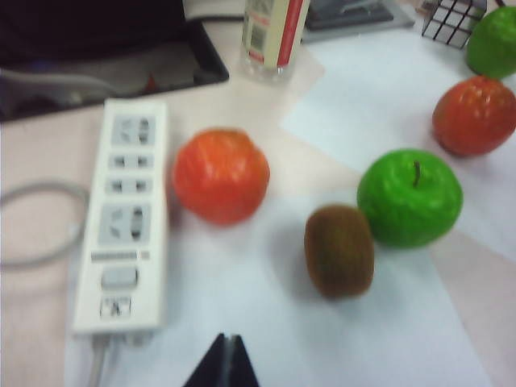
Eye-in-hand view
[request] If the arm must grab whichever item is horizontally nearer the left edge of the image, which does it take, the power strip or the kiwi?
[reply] The power strip
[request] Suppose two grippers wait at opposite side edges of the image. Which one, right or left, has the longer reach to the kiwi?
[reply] Left
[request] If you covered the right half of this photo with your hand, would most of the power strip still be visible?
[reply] Yes
